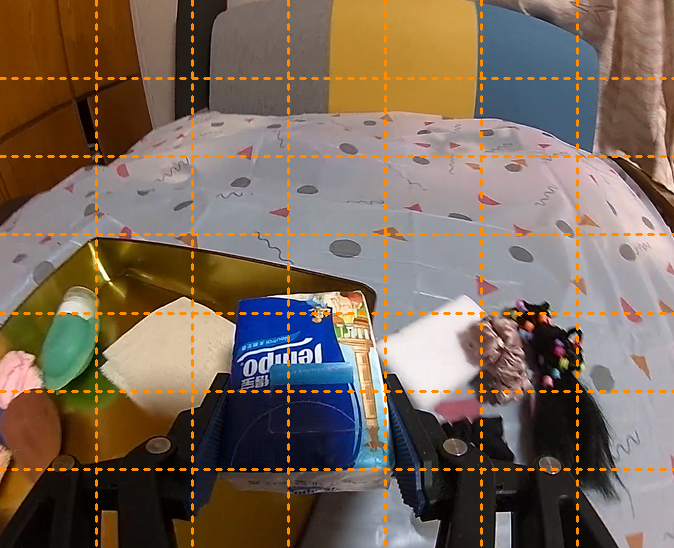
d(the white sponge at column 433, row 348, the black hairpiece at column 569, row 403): 4.4 inches
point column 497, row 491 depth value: 2.5 inches
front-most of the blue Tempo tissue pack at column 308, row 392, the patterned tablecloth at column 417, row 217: the blue Tempo tissue pack
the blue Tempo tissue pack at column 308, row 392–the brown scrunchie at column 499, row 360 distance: 6.0 inches
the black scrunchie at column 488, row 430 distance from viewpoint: 6.1 inches
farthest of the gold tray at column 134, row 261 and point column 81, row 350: the gold tray at column 134, row 261
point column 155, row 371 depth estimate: 7.3 inches
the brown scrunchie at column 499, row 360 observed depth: 7.8 inches
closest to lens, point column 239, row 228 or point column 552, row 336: point column 552, row 336
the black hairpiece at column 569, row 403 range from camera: 7.0 inches
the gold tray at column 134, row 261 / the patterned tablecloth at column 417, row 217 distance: 12.1 inches
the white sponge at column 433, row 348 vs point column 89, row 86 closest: the white sponge at column 433, row 348
